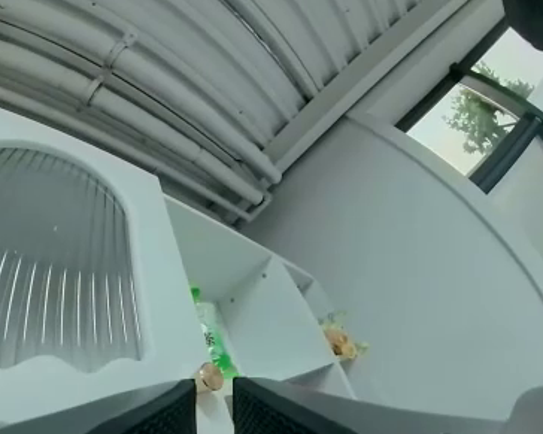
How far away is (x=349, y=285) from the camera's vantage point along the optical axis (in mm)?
1070

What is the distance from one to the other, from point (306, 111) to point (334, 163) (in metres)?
0.41

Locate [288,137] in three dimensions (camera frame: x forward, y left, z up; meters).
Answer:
(1.527, -0.121, 0.515)

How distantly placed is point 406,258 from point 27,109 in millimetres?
1628

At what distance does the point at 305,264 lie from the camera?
4.053ft

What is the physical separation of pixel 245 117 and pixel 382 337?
1.41 meters

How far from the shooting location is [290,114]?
157.0 centimetres

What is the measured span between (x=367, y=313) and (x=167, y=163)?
3.726ft

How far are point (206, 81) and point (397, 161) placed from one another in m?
1.09

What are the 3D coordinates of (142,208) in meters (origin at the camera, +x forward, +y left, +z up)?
(0.242, 0.150, 0.016)

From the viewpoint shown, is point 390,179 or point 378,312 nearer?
point 378,312

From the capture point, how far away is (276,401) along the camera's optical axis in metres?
0.07

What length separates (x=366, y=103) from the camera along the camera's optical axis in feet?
4.78

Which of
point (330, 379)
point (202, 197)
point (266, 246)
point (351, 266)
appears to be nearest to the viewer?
point (330, 379)

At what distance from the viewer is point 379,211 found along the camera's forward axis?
1161 mm

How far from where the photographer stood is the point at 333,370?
42.5 cm

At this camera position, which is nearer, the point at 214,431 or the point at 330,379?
the point at 214,431

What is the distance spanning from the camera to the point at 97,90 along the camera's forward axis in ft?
2.03

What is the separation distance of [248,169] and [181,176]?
1.726ft

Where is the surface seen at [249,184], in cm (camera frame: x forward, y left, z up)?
(127.3, 11.5, 18.2)

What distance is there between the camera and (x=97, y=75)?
62.1 centimetres

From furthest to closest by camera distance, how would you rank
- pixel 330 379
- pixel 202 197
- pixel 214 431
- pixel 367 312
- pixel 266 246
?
1. pixel 266 246
2. pixel 202 197
3. pixel 367 312
4. pixel 330 379
5. pixel 214 431

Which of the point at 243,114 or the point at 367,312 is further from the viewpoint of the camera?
the point at 243,114
